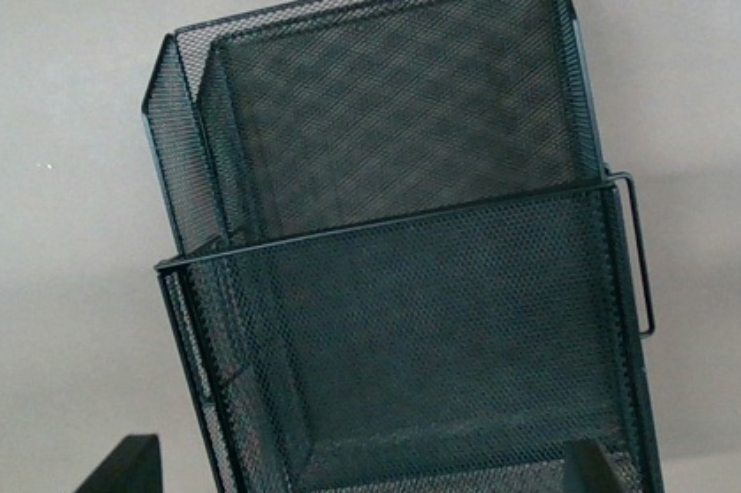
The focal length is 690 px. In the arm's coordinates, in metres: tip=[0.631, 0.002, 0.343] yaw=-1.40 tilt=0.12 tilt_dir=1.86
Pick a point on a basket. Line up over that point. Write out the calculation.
Basket: pixel (411, 276)
Spot straight below the gripper: (449, 228)
Error right in the image ≈ -0.029 m
Error up in the image ≈ -0.037 m
Image right, in the arm's axes = (cos(yaw), sin(yaw)) = (cos(-1.40), sin(-1.40)) = (0.170, -0.985)
Image up, in the arm's axes = (-sin(yaw), cos(yaw)) = (0.985, 0.170)
Move = error right × image right + error up × image up = -0.029 × (0.170, -0.985) + (-0.037) × (0.985, 0.170) = (-0.041, 0.022) m
New position = tip + move = (0.631, 0.002) + (-0.041, 0.022) = (0.590, 0.024) m
Distance to move = √((-0.041)² + 0.022²) = 0.047 m
Lined up already (within 0.02 m)? 0.047 ≥ 0.02, so no
